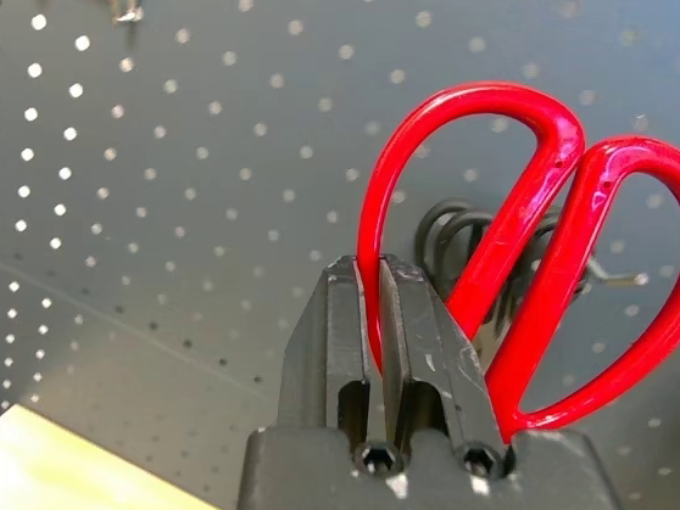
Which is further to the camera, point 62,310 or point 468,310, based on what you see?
point 62,310

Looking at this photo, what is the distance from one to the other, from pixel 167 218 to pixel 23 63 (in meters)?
0.10

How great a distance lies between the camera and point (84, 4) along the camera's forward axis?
0.22 meters

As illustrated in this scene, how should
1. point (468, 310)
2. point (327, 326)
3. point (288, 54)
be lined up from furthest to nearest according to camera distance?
point (288, 54)
point (468, 310)
point (327, 326)

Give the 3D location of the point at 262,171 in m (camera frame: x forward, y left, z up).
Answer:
(0.235, 0.038, 0.041)

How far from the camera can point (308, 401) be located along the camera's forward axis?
7.5 centimetres

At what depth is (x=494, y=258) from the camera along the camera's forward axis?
111 millimetres

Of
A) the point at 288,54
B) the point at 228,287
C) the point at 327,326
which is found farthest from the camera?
the point at 228,287

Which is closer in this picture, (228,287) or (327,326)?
(327,326)

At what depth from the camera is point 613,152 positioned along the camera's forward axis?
102 millimetres

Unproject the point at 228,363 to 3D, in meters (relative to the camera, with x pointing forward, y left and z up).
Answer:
(0.289, 0.067, -0.065)

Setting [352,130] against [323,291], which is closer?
[323,291]

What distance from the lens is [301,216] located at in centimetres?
24.0

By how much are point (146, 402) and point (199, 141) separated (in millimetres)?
183

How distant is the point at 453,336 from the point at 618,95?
0.15 meters

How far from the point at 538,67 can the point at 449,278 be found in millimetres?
92

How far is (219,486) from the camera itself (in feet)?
1.11

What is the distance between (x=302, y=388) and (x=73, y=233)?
0.809ft

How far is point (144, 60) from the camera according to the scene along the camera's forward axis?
22.4 cm

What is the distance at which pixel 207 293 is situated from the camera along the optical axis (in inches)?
10.69

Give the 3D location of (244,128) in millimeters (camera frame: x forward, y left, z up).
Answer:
(228, 46, 60)

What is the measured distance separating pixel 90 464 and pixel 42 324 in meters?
0.11

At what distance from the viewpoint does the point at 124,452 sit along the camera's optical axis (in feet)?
1.13
